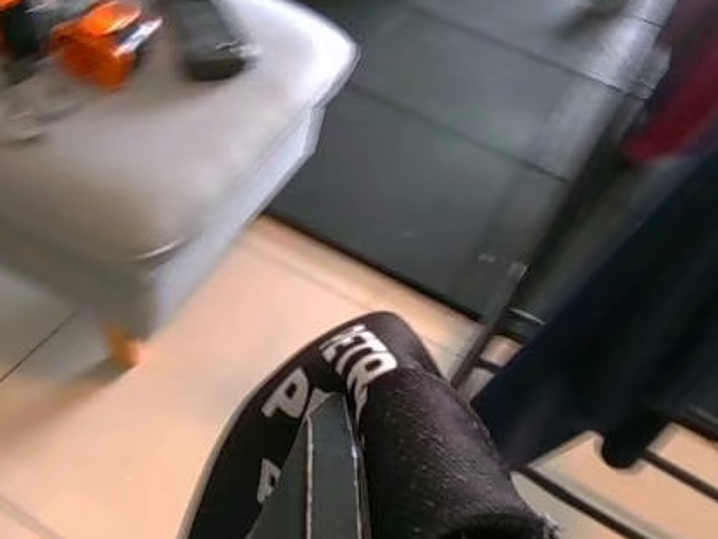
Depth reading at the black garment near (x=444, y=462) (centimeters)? 7.8
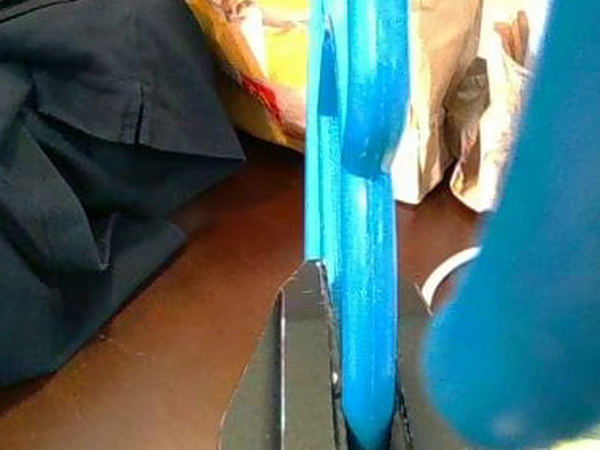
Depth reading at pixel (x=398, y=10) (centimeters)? 6.9
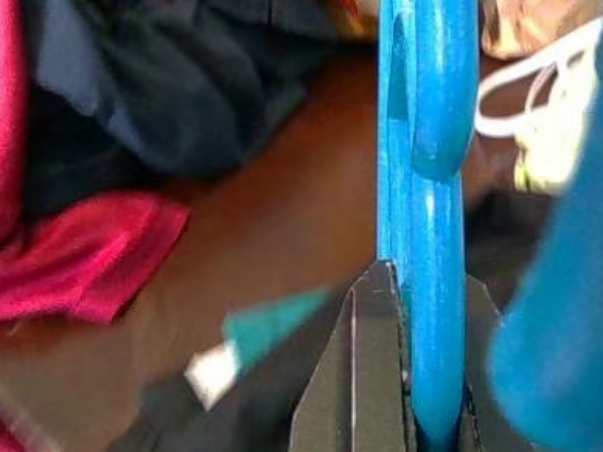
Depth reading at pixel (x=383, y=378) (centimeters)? 7.3
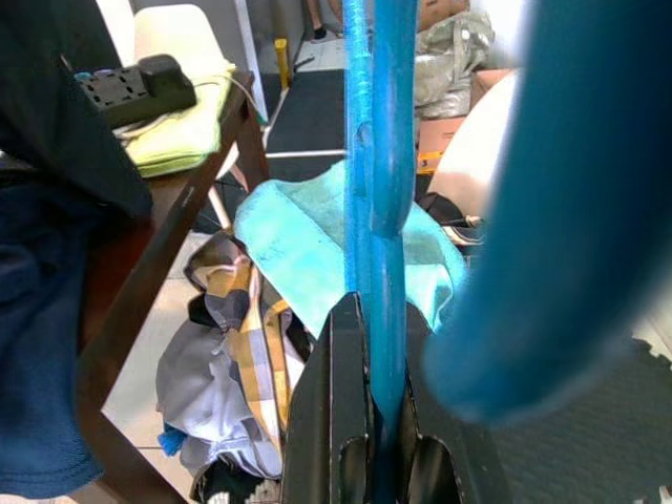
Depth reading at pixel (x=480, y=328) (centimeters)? 7.1
